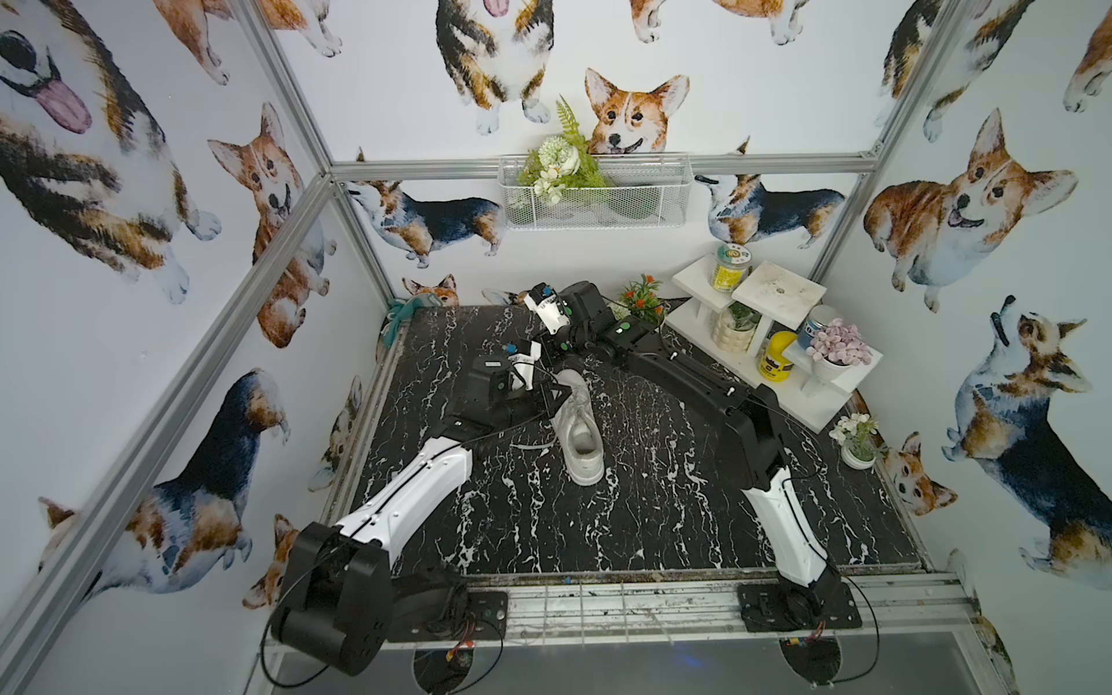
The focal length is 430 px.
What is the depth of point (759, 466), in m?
0.583
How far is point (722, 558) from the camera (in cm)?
81.7
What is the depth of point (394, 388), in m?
1.071
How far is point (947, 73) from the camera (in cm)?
79.9
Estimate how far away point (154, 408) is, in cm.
54.7
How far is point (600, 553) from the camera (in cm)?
81.9
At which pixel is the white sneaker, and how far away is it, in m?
(577, 421), 0.899 m
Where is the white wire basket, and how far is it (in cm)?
(661, 194), 87.0 cm
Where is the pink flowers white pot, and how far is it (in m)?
(840, 346), 0.804 m
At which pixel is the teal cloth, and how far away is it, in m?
(400, 309), 1.207 m
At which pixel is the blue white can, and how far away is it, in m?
(819, 317), 0.872 m
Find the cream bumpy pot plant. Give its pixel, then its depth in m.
(732, 332), 1.069 m
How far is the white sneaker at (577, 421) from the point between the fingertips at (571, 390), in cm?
10.8
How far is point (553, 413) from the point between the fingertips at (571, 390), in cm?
10.7
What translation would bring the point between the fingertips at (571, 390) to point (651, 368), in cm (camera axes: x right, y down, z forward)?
12.4, -5.2, -18.1
